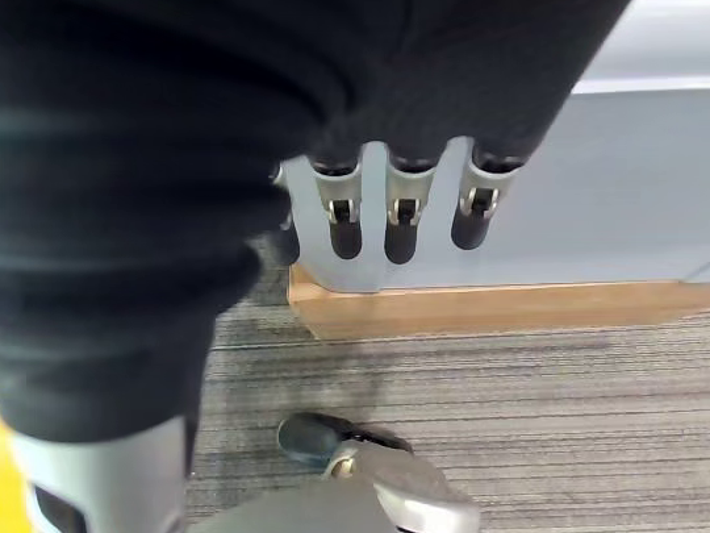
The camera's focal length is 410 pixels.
Input: distance camera pixel (367, 394)
A) 0.273m
B) 0.554m
Output: B)
Input: distance from camera to pixel (274, 174)?
A) 0.066m
B) 0.455m
C) 0.125m
D) 0.239m
Output: A)
Input: Distance of pixel (28, 105) from the lens?
A) 0.041m
B) 0.027m
Output: A)
Input: Camera distance of pixel (389, 325)?
A) 1.020m
B) 0.513m
Output: B)
